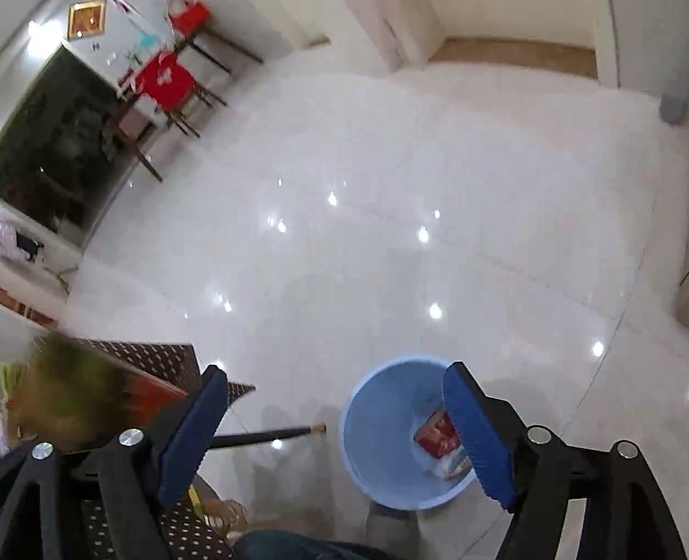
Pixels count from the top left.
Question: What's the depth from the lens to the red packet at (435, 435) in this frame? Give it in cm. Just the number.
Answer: 62.8

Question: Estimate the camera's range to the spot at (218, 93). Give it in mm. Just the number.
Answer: 2974

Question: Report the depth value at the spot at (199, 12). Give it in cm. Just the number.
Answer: 214.4

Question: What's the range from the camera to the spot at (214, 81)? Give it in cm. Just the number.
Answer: 329.0

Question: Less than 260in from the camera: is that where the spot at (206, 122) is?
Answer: Yes.

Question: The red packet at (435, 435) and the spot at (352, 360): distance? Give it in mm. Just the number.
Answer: 337

